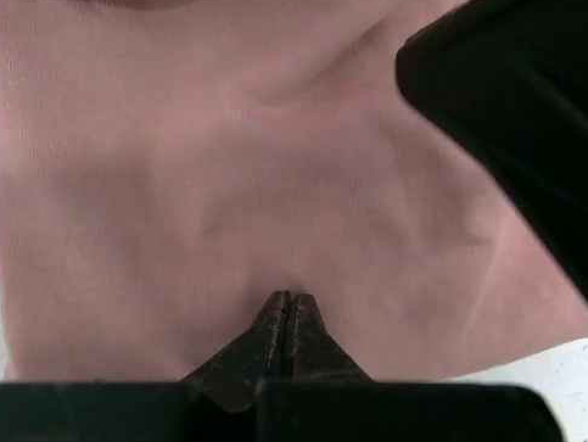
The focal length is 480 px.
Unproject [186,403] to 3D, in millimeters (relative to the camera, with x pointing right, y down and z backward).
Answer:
(-9, 15, -40)

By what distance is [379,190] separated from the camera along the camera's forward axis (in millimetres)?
155

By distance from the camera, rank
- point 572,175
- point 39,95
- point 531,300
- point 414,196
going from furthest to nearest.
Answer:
point 531,300
point 414,196
point 39,95
point 572,175

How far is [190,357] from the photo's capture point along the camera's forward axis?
0.15 meters

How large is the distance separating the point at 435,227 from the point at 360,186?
0.097 feet

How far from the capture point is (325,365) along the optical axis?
8.6 cm

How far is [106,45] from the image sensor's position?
0.14 metres

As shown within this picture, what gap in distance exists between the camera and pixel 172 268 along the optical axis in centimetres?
14.5

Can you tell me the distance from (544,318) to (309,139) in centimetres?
11.7

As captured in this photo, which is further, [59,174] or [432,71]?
[59,174]

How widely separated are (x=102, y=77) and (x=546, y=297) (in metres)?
0.17

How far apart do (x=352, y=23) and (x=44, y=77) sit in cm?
8.8

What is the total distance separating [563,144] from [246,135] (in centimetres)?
9.0

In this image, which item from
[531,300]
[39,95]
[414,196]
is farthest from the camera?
[531,300]

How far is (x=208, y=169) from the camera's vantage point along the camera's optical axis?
0.14 m

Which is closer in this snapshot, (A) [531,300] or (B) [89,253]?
(B) [89,253]

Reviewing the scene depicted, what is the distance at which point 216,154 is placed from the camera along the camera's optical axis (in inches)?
5.64

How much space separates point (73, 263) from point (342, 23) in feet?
0.34

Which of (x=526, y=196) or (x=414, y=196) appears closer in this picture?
(x=526, y=196)

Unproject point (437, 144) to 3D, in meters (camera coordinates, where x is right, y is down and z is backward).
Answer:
(0.047, -0.025, -0.155)

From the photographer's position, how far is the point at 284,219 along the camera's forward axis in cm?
15.0

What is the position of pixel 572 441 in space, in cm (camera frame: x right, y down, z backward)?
(13.6, 10.7, -22.0)

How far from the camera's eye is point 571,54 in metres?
0.07
